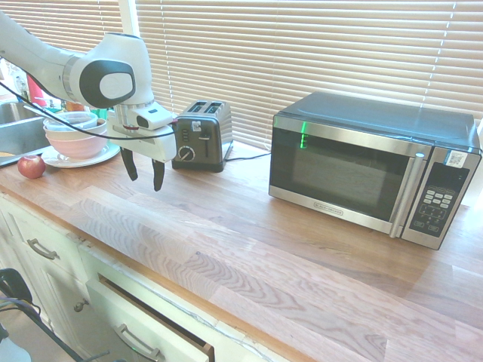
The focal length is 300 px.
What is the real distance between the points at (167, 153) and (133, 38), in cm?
23.1
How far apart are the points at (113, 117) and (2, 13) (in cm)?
26.8
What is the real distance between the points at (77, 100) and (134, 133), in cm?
14.8
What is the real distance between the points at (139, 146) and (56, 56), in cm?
22.8
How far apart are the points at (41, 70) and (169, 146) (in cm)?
26.5
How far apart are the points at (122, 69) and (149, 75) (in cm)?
7.8
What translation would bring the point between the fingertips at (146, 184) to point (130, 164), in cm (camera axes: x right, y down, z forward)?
-3.6, -5.0, -1.2
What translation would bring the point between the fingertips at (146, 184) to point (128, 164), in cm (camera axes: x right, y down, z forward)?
-4.1, -4.9, -1.3
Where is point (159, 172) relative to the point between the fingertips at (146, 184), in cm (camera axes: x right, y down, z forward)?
4.8, -2.9, -5.6
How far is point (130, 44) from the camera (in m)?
0.564
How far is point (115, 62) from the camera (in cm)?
53.8
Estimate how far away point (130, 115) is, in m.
0.622
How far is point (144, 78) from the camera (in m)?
0.606
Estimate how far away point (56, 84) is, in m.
0.541
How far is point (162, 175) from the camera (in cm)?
72.4
